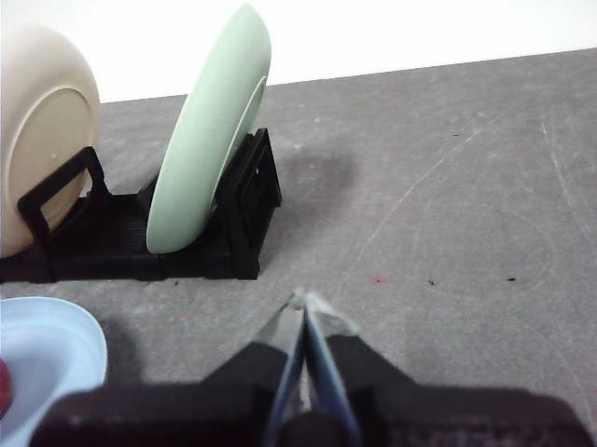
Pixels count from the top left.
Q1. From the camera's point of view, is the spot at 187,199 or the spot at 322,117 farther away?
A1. the spot at 322,117

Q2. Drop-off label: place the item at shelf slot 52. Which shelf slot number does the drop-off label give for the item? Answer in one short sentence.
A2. The label gives shelf slot 52.

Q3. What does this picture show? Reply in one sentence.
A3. A robot gripper hovers over a dark grey table with a black rack holding a cream dish and a pale green dish, and a light blue dish with a red item in it sits at the lower left.

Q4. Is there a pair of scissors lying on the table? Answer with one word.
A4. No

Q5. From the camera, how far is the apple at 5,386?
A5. around 25.5 centimeters

